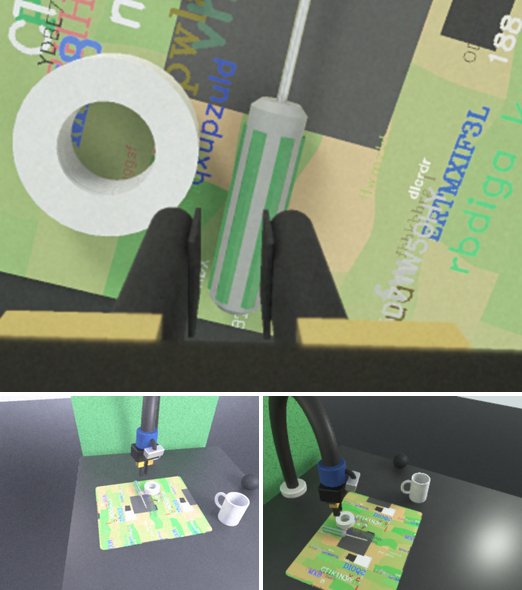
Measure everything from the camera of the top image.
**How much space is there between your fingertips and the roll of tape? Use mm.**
86 mm

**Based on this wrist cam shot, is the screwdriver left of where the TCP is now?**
no

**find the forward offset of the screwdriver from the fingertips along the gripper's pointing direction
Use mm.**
66 mm

